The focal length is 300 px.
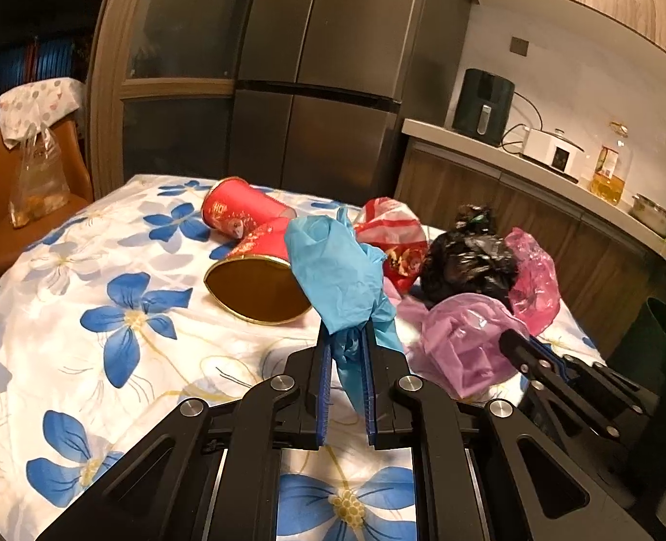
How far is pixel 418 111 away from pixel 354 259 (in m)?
1.005

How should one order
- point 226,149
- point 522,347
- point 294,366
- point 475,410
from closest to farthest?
point 475,410, point 294,366, point 522,347, point 226,149

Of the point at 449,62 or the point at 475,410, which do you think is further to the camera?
the point at 449,62

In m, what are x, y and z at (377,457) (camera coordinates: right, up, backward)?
(0.024, -0.109, -0.146)

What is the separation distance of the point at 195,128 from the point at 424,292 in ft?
3.899

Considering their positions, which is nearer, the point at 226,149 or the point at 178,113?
the point at 178,113

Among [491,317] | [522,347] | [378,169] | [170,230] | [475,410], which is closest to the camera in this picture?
[475,410]

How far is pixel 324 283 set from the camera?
0.113 metres

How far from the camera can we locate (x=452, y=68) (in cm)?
101.8

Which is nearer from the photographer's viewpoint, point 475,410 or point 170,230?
point 475,410

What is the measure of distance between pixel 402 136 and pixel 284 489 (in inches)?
37.87

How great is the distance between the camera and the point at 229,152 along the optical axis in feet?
3.824

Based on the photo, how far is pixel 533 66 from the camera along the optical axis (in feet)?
2.866

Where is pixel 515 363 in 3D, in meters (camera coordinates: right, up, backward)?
(0.108, -0.057, -0.146)

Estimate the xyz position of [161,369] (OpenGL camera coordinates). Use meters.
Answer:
(-0.110, -0.064, -0.158)

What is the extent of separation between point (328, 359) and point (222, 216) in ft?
0.769

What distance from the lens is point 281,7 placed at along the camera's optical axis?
0.746 meters

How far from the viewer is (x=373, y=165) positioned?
0.840 metres

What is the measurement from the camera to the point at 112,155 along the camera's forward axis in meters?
0.774

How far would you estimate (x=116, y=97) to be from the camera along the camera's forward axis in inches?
26.28

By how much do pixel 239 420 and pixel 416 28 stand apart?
96.8cm

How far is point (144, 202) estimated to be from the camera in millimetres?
350

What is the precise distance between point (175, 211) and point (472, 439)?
1.280 feet
